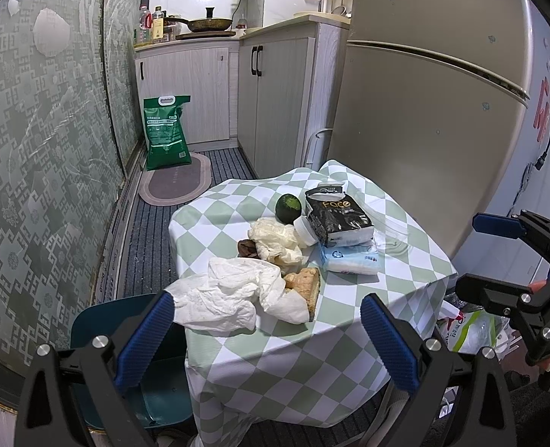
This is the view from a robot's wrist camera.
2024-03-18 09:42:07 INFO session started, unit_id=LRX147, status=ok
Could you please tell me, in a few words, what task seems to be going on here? Clearing items off a table
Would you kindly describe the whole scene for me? A table with a checked cloth stands in a kitchen, holding crumpled white and cream material, a dark box, a blue pack and a few other small items. Gripper parts with blue pads reach in from the edges, and a dark green tub sits to the left of the table. Pale cabinets, a large fridge and a green bag can be seen further back.
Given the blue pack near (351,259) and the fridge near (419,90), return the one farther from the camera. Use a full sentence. Between the blue pack near (351,259) and the fridge near (419,90), the greater distance from the camera belongs to the fridge.
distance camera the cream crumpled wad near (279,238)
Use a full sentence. Along the camera's viewing axis, the cream crumpled wad near (279,238) is 22.0 cm out.
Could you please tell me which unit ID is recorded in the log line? The unit ID recorded in the log line is LRX147.
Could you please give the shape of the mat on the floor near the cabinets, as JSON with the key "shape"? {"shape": "oval"}
